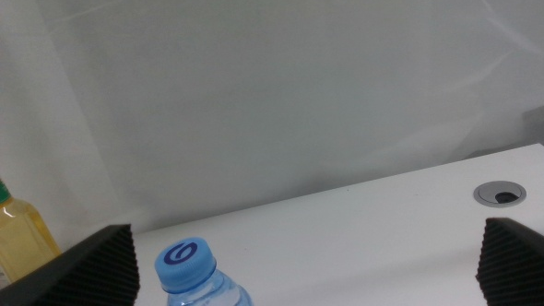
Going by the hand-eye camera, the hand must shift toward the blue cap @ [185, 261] down.
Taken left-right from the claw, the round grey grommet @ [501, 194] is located two hundred thirty millimetres to the right.
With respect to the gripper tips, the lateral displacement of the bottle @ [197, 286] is fifty-eight millimetres to the left.
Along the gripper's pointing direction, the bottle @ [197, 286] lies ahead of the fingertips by eighty-three millimetres.
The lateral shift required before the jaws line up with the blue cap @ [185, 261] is sixty-five millimetres to the left.
